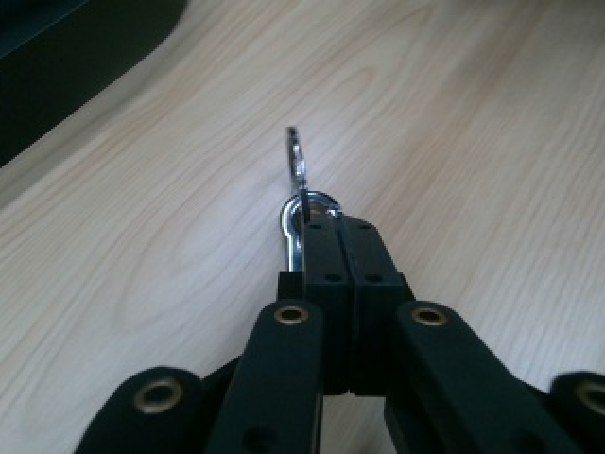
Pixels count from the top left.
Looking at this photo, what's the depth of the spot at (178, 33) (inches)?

Roughly 6.8 in.

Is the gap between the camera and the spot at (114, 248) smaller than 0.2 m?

Yes

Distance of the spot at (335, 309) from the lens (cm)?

I'd say 7.7 cm.

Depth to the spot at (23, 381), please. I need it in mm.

Around 104 mm.

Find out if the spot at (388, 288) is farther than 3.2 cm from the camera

Yes

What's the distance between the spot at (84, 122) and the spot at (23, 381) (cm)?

Close to 9.0 cm.

